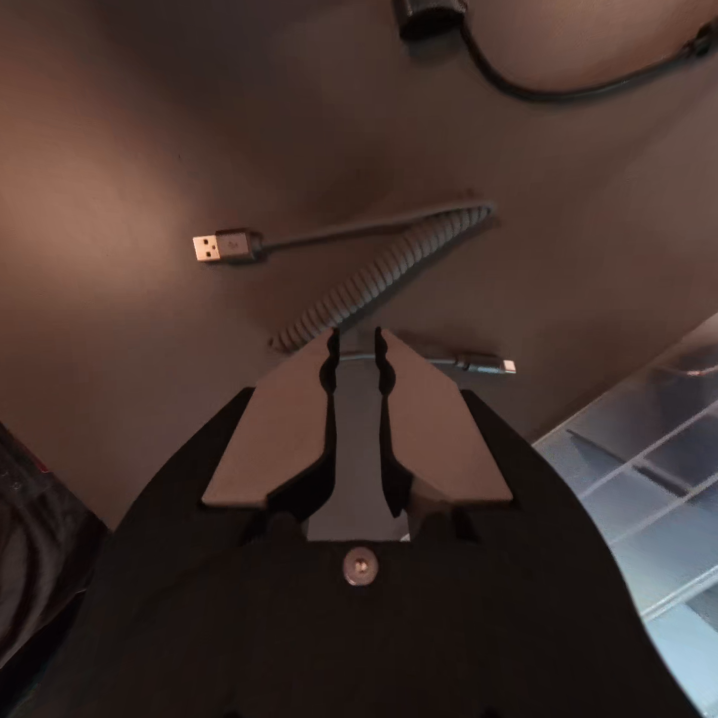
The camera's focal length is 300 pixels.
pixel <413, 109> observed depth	6 inches
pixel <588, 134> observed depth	6 inches
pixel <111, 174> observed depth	6 inches
